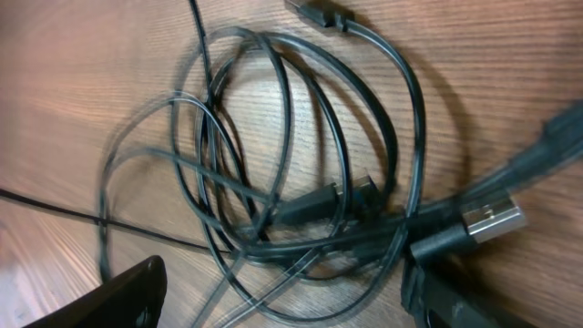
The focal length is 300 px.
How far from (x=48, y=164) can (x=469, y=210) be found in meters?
0.43

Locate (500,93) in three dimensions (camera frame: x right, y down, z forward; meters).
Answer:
(0.063, -0.021, 0.087)

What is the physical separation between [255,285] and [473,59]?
130 mm

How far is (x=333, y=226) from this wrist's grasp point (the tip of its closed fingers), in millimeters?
30

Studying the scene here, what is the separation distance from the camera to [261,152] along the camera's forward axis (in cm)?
14.4

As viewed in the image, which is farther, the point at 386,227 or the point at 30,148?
the point at 30,148

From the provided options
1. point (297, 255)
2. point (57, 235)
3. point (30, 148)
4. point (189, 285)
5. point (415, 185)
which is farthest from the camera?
point (30, 148)

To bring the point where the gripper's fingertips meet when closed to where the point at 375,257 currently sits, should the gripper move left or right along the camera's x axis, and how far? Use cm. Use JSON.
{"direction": "right", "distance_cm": 3.2}

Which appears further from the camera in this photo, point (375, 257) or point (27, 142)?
point (27, 142)

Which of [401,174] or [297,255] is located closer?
[401,174]

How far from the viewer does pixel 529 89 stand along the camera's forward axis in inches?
3.27

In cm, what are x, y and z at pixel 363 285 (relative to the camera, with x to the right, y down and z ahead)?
(2.8, 4.7, 11.2)

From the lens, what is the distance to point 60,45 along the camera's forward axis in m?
0.33

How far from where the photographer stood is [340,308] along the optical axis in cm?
11.7

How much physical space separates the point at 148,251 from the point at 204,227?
0.07 metres

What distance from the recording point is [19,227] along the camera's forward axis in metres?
0.43

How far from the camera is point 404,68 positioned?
10.2cm

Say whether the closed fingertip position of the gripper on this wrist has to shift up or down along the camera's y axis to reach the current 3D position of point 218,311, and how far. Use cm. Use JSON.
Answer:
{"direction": "down", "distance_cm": 4.7}

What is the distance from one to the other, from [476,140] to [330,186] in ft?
0.17

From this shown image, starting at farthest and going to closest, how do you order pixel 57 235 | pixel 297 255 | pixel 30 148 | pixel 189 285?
pixel 30 148 > pixel 57 235 > pixel 189 285 > pixel 297 255

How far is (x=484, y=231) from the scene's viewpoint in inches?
3.19

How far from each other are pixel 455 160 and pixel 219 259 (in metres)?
0.12

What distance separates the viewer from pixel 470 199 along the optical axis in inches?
3.56

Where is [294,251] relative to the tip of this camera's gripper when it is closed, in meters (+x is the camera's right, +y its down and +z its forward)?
(0.003, 0.003, 0.033)

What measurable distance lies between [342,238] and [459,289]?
0.05 meters

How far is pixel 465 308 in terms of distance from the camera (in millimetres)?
65

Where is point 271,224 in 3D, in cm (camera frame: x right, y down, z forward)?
(-0.8, 2.9, 13.9)
